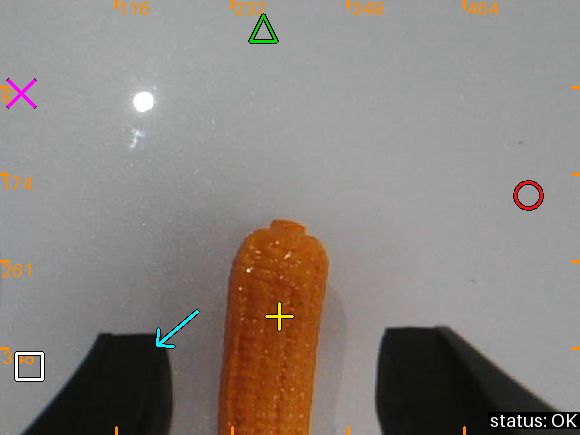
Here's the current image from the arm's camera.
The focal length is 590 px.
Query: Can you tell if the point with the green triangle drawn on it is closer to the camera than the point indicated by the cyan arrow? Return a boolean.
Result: False
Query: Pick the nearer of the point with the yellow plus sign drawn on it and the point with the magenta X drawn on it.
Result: The point with the yellow plus sign drawn on it.
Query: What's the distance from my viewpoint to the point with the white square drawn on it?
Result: About 289 millimetres.
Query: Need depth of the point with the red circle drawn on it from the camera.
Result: About 322 millimetres.
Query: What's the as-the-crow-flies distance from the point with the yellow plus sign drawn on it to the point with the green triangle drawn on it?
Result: About 179 millimetres.
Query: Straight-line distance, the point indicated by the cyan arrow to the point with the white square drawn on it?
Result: About 217 millimetres.
